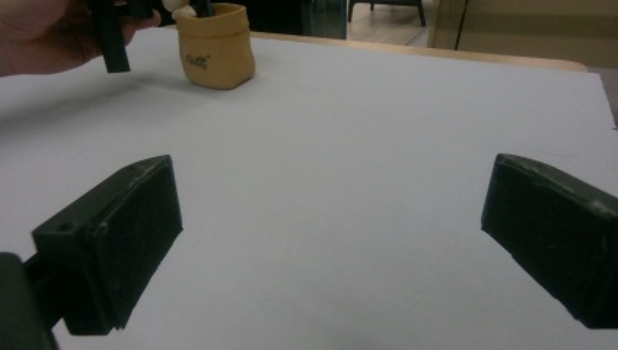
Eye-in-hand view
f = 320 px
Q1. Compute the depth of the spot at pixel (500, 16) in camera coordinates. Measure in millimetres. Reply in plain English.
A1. I'd say 1269 millimetres.

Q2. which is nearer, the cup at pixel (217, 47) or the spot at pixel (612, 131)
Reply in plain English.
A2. the spot at pixel (612, 131)

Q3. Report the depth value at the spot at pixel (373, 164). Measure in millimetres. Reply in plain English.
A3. Looks like 234 millimetres.

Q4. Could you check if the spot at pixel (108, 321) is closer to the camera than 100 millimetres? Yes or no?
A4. yes

